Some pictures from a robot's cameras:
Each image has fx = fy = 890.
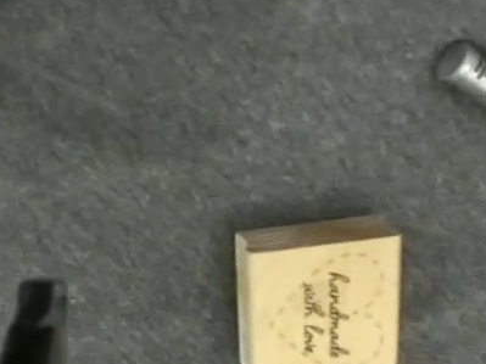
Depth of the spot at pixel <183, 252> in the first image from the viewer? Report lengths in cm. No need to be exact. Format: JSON {"result_cm": 31}
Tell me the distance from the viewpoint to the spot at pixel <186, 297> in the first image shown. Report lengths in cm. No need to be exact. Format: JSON {"result_cm": 31}
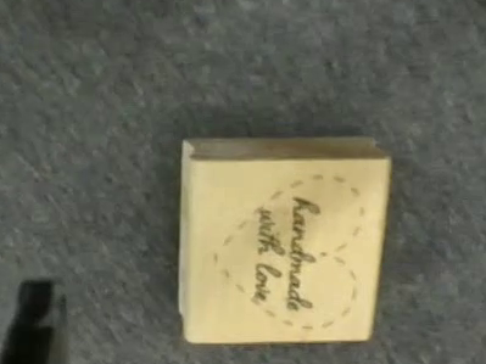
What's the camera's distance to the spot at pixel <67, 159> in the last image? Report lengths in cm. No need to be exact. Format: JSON {"result_cm": 24}
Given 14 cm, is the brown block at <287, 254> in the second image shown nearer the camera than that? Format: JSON {"result": false}
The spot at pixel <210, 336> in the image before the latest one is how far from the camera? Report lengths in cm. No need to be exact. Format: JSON {"result_cm": 32}
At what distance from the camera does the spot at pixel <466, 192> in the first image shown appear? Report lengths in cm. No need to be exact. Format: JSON {"result_cm": 32}
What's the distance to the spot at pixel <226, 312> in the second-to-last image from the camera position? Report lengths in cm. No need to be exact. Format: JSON {"result_cm": 32}
